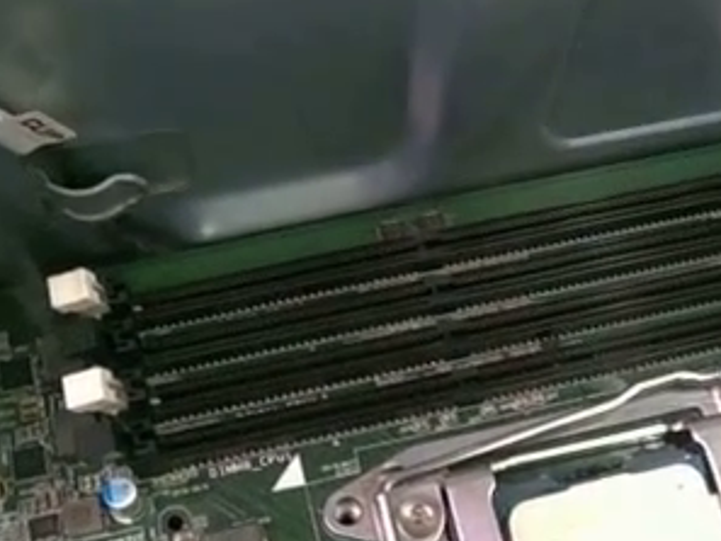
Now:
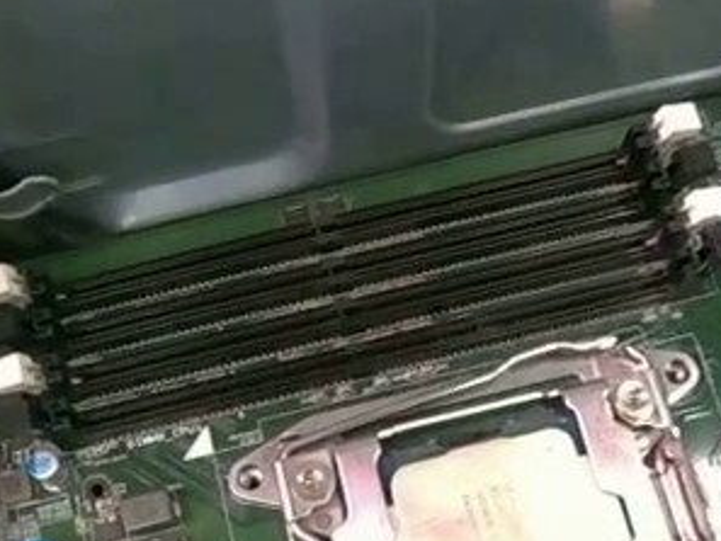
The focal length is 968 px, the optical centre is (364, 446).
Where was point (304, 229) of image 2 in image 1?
[405, 244]
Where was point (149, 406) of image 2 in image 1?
[234, 431]
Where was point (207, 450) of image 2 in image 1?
[298, 480]
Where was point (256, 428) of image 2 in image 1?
[352, 457]
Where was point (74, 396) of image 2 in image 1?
[155, 417]
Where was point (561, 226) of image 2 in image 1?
[678, 250]
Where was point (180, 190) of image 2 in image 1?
[269, 198]
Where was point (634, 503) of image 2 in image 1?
out of view
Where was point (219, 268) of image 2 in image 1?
[312, 283]
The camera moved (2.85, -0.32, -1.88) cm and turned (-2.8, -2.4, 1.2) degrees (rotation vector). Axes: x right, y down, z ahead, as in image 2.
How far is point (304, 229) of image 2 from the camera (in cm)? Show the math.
Same point in image 1: (405, 244)
Lens distortion: small
Corrected for the turn = (405, 244) rotated by (2.8, 2.4, -1.2) degrees = (442, 192)
Shift in x = 442 − 304 = 138 px
Pixels from centre = 442 − 364 = 78 px
Depth = (focal length × move right − pixels from centre × move ahead) / shift = (968 × 2.85 − 78 × (-1.88)) / 138 = (2758.8 − (-146.64)) / 138 = 2905.44 / 138 = 21.1 cm
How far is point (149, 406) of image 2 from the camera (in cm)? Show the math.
Same point in image 1: (234, 431)
Lens distortion: small
Corrected for the turn = (234, 431) rotated by (2.8, 2.4, -1.2) degrees = (274, 386)
Shift in x = 274 − 149 = 125 px
Pixels from centre = 274 − 364 = -90 px
Depth = (focal length × move right − pixels from centre × move ahead) / shift = (968 × 2.85 − (-90) × (-1.88)) / 125 = (2758.8 − 169.2) / 125 = 2589.6 / 125 = 20.7 cm
